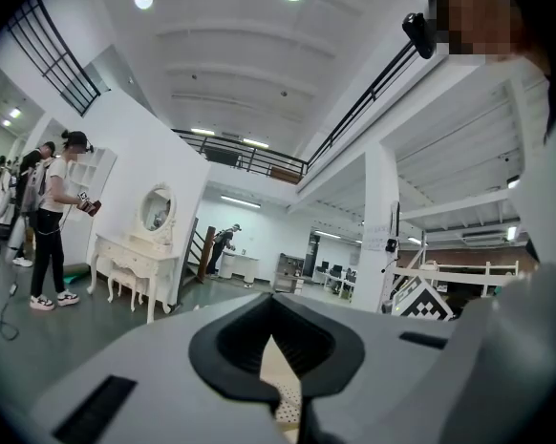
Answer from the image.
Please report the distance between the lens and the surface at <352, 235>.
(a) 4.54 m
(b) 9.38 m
(a)
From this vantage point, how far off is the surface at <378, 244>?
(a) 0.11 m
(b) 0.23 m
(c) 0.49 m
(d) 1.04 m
(d)
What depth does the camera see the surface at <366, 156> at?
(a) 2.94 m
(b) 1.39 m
(b)
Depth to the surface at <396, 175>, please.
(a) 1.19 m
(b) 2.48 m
(a)
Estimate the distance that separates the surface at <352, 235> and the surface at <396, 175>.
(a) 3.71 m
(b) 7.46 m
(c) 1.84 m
(a)
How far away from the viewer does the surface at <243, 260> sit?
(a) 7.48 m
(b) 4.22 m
(b)
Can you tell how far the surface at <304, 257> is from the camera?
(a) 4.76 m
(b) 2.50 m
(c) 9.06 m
(a)
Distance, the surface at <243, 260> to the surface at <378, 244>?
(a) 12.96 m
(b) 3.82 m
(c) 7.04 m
(b)
